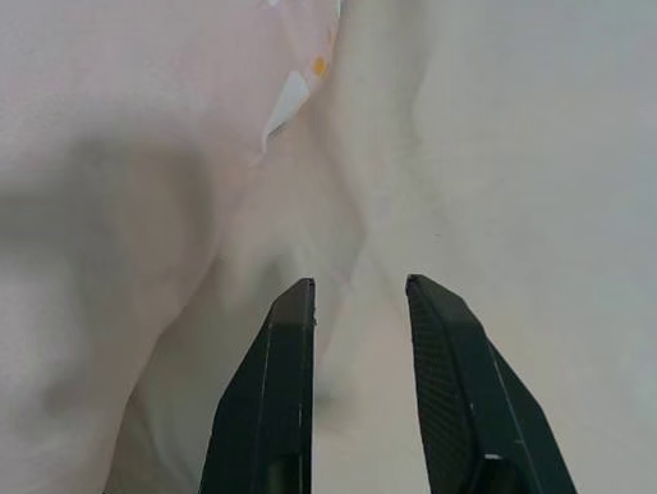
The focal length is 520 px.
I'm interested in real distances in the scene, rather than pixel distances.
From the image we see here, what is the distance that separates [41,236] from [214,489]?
0.088m

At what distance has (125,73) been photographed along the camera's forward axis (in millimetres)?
133

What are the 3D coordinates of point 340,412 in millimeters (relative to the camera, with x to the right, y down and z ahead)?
(5, 67, 212)

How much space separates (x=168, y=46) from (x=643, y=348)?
0.228 meters

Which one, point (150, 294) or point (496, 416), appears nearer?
point (496, 416)

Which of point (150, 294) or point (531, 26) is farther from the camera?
point (531, 26)

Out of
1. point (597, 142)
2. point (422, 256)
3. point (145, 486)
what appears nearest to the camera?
point (145, 486)

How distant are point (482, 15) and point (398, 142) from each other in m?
0.104

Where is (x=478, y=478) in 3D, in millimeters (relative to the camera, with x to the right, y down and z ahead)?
(20, 31, 70)

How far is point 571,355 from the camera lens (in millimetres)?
228

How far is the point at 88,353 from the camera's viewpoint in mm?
135

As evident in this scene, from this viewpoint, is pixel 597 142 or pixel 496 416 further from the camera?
pixel 597 142

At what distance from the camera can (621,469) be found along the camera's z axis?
8.35 inches

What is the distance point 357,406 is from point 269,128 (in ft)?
0.382

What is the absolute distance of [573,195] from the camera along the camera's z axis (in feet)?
0.846

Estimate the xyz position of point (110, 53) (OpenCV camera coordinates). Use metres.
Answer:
(-0.057, -0.051, 0.130)

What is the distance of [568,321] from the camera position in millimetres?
234

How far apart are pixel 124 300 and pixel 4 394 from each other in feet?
0.117

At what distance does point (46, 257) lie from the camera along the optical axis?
12.4 centimetres

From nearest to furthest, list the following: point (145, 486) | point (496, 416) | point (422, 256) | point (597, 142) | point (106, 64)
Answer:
point (496, 416) → point (106, 64) → point (145, 486) → point (422, 256) → point (597, 142)

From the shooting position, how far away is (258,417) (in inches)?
2.82

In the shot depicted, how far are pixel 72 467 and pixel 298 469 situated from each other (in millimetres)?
100

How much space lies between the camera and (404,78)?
0.903ft
